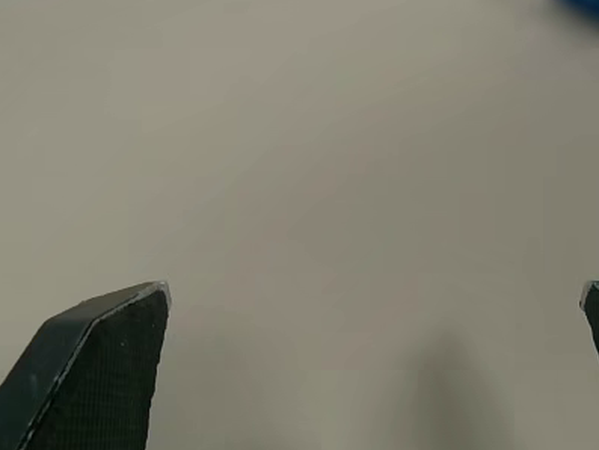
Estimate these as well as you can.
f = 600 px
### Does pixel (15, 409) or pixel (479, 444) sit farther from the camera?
Pixel (479, 444)

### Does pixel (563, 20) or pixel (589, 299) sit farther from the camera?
Pixel (563, 20)

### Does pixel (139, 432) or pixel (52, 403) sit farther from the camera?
Pixel (139, 432)

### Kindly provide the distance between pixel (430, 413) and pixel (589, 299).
Approximately 5 cm

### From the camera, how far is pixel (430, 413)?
Approximately 13 cm

